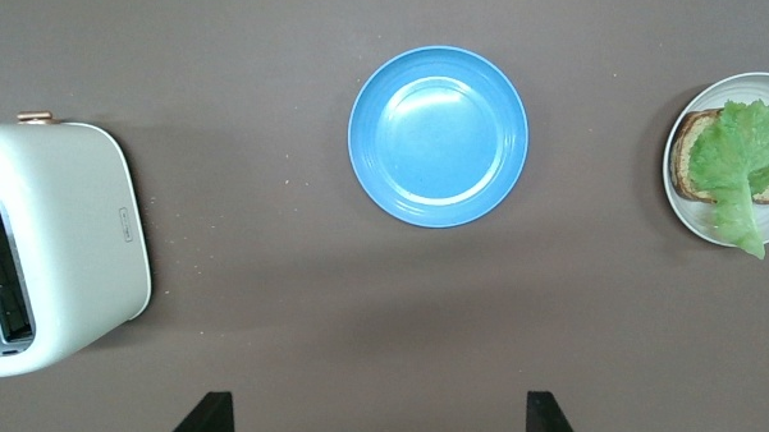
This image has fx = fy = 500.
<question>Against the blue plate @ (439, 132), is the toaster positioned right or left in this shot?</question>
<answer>left</answer>
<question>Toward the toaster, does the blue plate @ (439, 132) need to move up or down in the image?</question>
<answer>down</answer>
